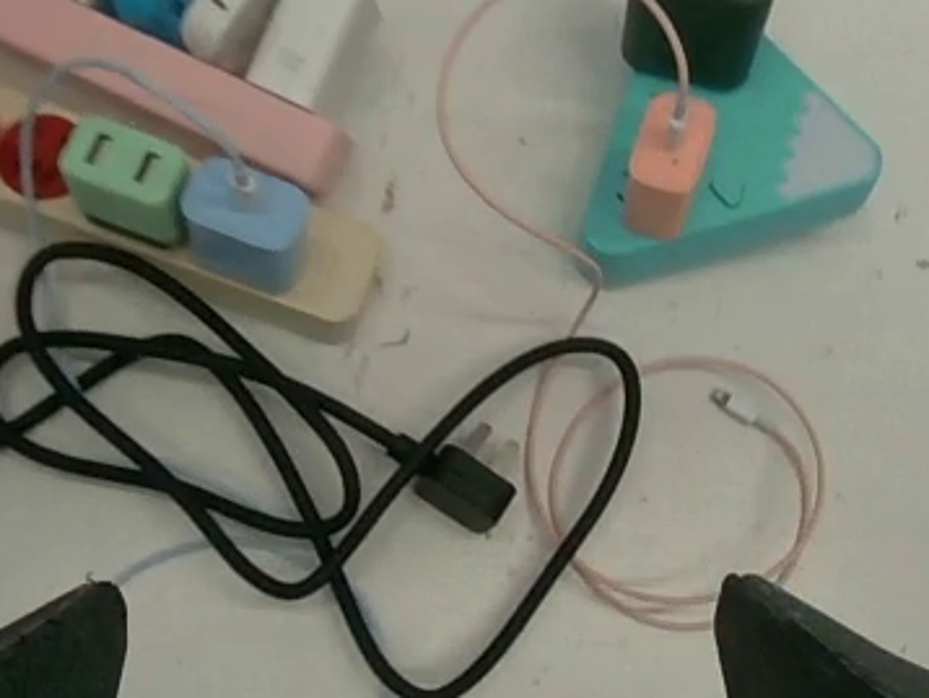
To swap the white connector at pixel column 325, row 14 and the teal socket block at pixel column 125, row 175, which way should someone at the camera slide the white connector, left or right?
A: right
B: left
B
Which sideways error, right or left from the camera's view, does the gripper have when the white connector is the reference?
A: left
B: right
B
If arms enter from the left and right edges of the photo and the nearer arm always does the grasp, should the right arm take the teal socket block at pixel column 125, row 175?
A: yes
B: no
B
